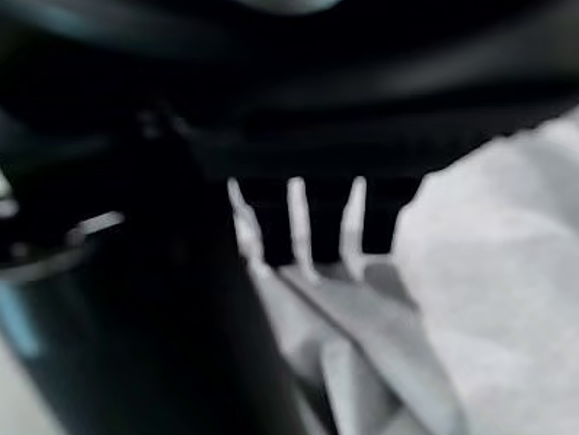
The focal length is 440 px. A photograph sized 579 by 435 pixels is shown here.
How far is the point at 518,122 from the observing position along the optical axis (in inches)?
2.65

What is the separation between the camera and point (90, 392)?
7.2 cm

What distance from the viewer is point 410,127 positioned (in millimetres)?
68

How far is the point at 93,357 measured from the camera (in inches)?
2.74

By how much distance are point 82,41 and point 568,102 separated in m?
0.07

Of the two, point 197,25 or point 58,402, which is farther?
point 58,402

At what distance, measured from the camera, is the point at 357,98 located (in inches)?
2.43

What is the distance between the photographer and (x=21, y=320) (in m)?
0.07

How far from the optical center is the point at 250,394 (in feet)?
0.27

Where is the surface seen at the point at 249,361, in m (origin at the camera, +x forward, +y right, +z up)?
(0.082, -0.008, -0.028)

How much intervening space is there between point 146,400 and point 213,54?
0.183 feet

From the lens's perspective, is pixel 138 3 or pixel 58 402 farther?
pixel 58 402

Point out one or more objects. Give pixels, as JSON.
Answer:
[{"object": "garment", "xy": [360, 330]}]

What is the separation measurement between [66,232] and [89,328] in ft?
0.05

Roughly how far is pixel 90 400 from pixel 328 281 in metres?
0.11

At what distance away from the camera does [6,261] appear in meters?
0.07

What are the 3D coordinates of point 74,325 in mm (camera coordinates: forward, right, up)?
(68, -33, -17)

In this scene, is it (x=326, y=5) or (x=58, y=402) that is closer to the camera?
(x=326, y=5)
